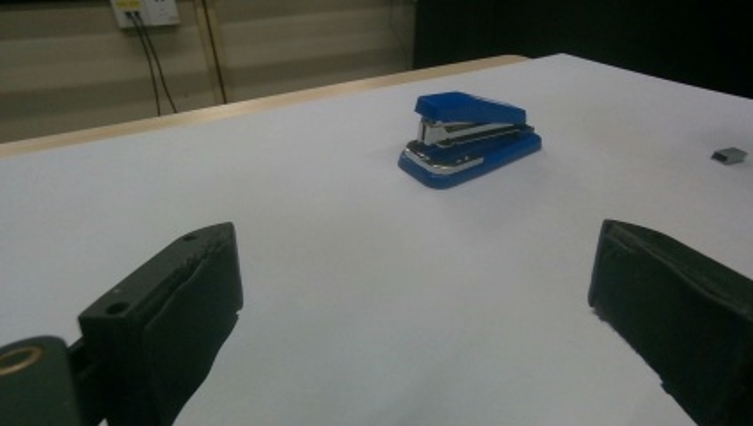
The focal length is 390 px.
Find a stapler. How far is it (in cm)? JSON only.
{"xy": [469, 139], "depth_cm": 31.2}
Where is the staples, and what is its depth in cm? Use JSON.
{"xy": [729, 155], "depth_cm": 33.8}
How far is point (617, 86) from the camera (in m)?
0.497
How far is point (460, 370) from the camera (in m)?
0.176
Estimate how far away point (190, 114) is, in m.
0.462
